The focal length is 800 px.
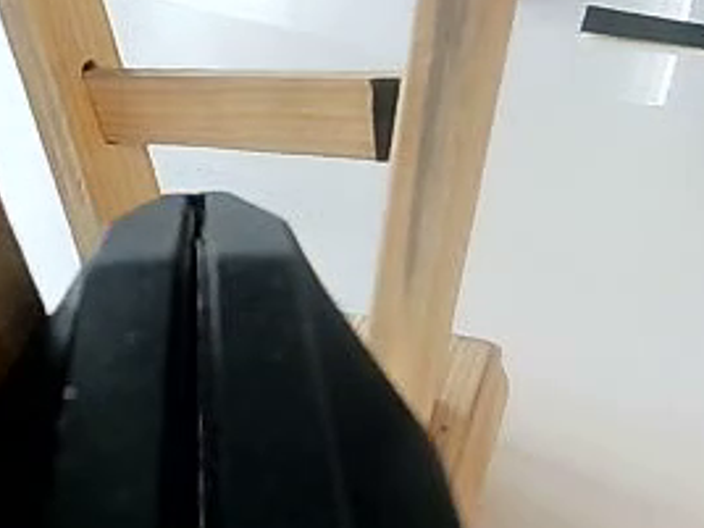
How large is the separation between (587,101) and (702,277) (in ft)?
0.621

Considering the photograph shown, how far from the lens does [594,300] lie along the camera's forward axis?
0.392 meters

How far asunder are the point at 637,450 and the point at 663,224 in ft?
0.526

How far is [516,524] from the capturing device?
29.5 cm

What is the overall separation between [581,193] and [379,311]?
32.9 centimetres

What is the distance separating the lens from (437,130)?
0.446 ft

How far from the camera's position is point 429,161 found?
5.52 inches

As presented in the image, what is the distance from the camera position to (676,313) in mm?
388

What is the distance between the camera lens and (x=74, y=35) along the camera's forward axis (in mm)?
187

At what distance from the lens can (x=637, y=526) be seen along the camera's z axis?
29.8 centimetres

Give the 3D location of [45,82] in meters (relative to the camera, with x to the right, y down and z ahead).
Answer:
(-0.076, -0.045, 0.188)

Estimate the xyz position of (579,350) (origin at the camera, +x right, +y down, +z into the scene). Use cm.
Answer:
(9.4, 3.5, 36.6)

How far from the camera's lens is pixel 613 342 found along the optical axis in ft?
1.213

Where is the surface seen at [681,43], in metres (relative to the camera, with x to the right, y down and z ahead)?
(0.248, -0.171, 0.644)

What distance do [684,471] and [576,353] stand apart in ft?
0.205

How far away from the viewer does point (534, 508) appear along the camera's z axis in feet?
0.986
